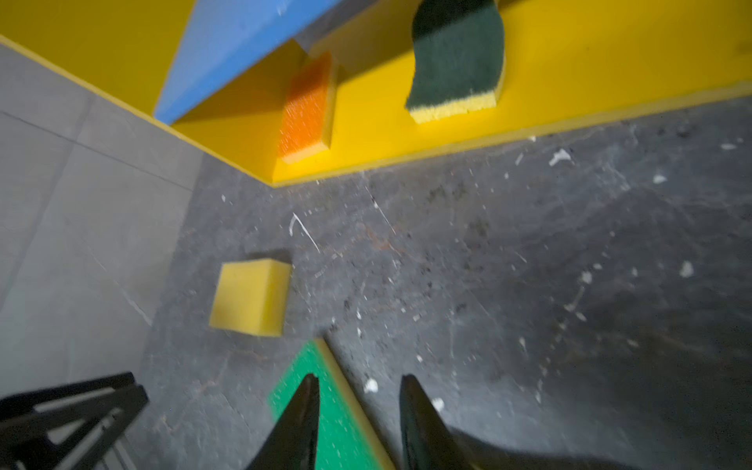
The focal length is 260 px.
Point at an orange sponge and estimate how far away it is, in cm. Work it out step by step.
Position in the image: (309, 105)
Opposite edges: (303, 158), (313, 61)
Span in the image = √((313 − 303)² + (158 − 61)²) = 98 px
Physical span ≈ 11.7 cm
Distance = focal length × physical span / span in the image = 260 × 11.7 / 98 = 31.0 cm
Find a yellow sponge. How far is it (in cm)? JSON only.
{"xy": [252, 288], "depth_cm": 27.8}
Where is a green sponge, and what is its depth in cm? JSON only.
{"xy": [351, 447], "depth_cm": 17.7}
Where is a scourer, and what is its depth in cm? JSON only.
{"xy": [458, 30], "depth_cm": 19.7}
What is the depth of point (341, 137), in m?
0.284
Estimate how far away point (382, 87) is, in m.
0.265
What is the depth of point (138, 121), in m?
0.551
